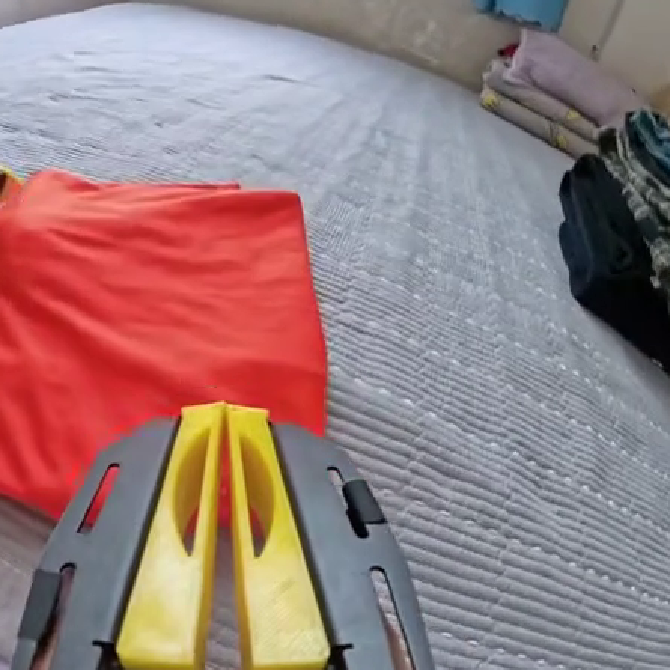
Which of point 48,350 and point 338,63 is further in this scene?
point 338,63

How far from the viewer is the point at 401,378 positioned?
0.964ft

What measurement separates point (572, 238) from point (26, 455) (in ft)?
2.231

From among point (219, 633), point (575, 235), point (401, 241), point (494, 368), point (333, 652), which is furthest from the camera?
point (575, 235)

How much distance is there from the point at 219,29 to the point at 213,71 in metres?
0.705

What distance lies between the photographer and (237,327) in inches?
9.45

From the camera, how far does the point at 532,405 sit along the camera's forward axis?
329 millimetres

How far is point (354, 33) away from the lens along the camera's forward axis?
1635 millimetres

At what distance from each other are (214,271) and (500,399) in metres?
0.229

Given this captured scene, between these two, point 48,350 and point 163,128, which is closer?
point 48,350

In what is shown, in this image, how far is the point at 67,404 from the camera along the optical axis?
17.3 cm

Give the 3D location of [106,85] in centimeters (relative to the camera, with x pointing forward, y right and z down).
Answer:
(58.4, -35.0, -44.0)

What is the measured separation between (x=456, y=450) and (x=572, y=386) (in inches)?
7.07

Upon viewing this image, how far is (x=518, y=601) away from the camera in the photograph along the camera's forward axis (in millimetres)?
211

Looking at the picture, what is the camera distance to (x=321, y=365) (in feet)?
0.796

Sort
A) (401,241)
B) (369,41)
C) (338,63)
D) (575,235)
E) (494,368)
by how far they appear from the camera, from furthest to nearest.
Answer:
(369,41)
(338,63)
(575,235)
(401,241)
(494,368)

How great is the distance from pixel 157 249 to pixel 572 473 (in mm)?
342

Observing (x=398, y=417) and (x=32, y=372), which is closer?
(x=32, y=372)

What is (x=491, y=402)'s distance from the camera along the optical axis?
312 mm

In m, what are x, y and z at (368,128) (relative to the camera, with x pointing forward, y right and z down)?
(0.721, 0.072, -0.361)

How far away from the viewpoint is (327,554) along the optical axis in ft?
0.234

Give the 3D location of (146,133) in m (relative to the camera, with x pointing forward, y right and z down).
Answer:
(0.463, -0.216, -0.259)

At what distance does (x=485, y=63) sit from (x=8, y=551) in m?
2.117
